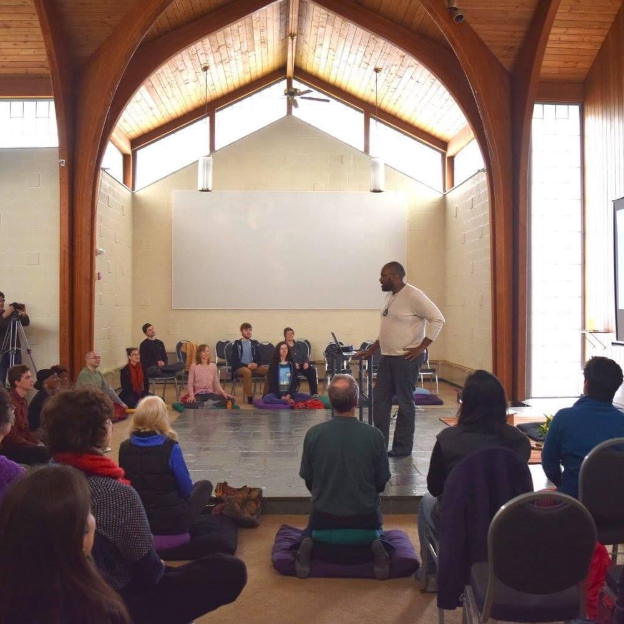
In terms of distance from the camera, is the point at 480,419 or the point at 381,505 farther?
the point at 381,505

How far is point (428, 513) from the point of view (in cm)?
287

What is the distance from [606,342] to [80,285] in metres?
6.15

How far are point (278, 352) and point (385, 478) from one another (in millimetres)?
5494

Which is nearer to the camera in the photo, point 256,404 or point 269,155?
point 256,404

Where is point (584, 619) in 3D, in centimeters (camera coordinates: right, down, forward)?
(75, 84, 183)

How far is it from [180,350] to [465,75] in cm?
580

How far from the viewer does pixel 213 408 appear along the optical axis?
26.1ft

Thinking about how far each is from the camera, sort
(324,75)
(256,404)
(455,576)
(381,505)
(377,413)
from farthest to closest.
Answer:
(324,75)
(256,404)
(377,413)
(381,505)
(455,576)

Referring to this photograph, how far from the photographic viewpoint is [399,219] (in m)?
11.2

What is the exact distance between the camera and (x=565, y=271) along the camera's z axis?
8.41m

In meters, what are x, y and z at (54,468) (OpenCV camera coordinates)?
(-0.45, 0.27, 1.17)

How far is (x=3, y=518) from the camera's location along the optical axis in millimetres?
1128

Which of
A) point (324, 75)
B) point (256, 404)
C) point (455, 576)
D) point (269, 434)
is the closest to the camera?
point (455, 576)

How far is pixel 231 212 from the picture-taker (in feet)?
36.2

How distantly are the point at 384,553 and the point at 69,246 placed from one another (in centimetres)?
623

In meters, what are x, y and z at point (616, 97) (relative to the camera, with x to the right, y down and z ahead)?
(3.42, -2.41, 7.54)

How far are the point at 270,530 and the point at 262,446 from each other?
73.0 inches

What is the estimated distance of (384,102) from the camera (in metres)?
10.7

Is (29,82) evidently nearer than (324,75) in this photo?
Yes

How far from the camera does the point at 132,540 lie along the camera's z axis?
1.85 metres

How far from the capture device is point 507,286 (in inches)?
317

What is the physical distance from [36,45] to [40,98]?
3.17 ft
